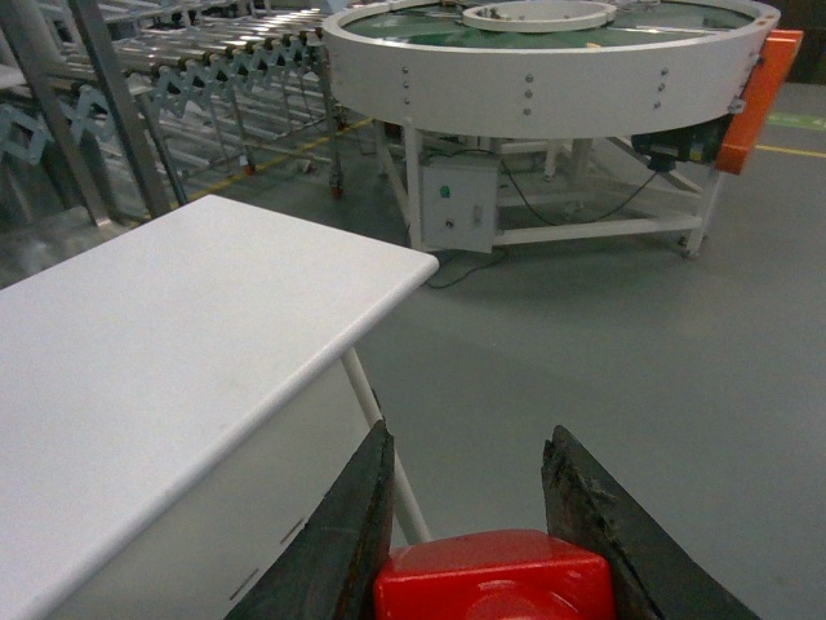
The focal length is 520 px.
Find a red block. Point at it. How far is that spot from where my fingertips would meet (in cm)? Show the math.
Where the fingertips would meet: pixel (467, 439), depth ≈ 10.1 cm
Red block: pixel (509, 574), depth ≈ 6.9 cm
Ahead = object depth − fingertip depth = 6.9 − 10.1 = -3.2 cm
Right of the fingertips ≈ 0.3 cm
Down from the fingertips ≈ 1.1 cm
Distance = √(ahead² + right² + down²) = √((-3.2)² + 0.3² + 1.1²) = 3.4 cm
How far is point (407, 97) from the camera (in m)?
1.634
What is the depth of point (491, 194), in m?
1.772
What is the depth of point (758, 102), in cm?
168.4
